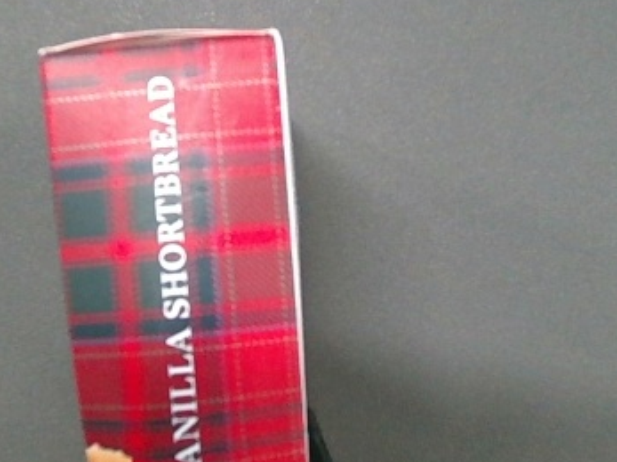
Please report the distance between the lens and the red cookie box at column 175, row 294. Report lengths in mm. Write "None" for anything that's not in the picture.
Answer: 108
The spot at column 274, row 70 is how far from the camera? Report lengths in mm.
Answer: 107
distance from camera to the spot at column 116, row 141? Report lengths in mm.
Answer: 105
